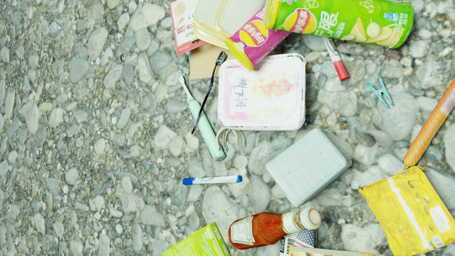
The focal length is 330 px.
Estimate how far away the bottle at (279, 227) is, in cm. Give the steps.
Opposite edges: (228, 235), (321, 218)
Actual size ≈ 16.5 cm
Size in the image = √((321 − 228)² + (235 − 218)²) = 95 px
Distance = focal length × actual size / size in the image = 330 × 16.5 / 95 = 57.3 cm
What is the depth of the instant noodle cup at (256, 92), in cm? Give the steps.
Opposite edges: (217, 92), (305, 92)
Actual size ≈ 16.8 cm
Size in the image = 305 − 217 = 88 px
Distance = focal length × actual size / size in the image = 330 × 16.8 / 88 = 63.0 cm
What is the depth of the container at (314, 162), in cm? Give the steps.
Opposite edges: (281, 189), (339, 145)
Actual size ≈ 12.6 cm
Size in the image = √((339 − 281)² + (189 − 145)²) = 73 px
Distance = focal length × actual size / size in the image = 330 × 12.6 / 73 = 57.0 cm
